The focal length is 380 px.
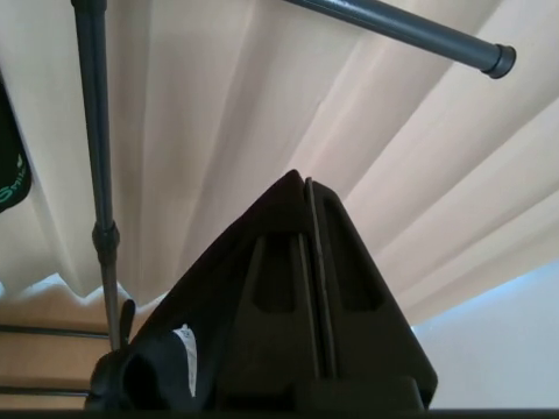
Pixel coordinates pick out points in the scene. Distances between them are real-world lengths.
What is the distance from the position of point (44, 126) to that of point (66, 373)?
816 millimetres

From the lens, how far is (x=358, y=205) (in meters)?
0.814

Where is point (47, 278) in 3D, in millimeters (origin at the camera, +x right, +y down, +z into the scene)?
(-736, 220, 1186)

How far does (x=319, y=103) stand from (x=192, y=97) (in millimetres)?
205

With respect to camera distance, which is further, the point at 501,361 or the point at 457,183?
the point at 501,361

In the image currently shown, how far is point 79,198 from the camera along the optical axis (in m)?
0.800

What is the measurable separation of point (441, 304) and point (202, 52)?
3.579 feet

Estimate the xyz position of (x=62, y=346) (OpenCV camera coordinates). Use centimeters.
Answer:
(-65.2, 41.1, 112.3)

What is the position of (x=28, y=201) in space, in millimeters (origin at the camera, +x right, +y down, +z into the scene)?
(-559, -17, 833)

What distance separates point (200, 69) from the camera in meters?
0.567

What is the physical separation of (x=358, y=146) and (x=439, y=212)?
0.950ft

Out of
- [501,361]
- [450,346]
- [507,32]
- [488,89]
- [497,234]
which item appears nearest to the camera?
[507,32]

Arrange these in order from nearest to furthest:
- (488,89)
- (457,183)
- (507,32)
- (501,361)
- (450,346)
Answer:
(507,32)
(488,89)
(457,183)
(501,361)
(450,346)

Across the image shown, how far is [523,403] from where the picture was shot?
3.213 ft

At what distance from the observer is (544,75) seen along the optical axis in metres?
0.540

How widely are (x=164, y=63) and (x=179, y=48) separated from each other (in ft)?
0.093

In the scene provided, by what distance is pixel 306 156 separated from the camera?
0.677 metres

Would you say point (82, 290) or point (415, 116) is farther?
point (82, 290)

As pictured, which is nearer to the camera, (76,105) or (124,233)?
(76,105)

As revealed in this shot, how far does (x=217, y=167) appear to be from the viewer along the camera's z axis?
30.54 inches

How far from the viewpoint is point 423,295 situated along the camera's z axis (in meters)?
1.195

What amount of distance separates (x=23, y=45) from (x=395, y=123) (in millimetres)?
545

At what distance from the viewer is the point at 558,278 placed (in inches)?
37.65
